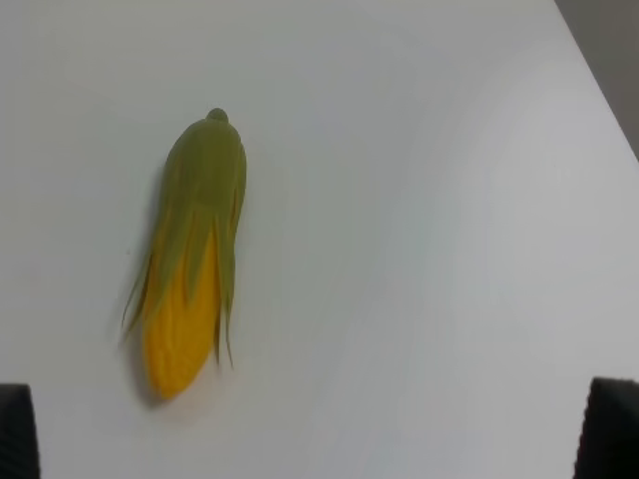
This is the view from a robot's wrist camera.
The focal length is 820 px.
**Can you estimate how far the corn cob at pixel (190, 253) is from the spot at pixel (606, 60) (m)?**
Close to 0.575 m.

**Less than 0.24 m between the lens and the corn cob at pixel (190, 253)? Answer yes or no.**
No.

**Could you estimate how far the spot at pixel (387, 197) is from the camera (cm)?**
Around 51.1 cm.

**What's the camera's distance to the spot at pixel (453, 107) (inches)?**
I'd say 22.2 in.

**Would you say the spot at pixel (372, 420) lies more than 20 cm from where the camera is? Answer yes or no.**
Yes.

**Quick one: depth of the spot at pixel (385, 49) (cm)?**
About 60.4 cm.

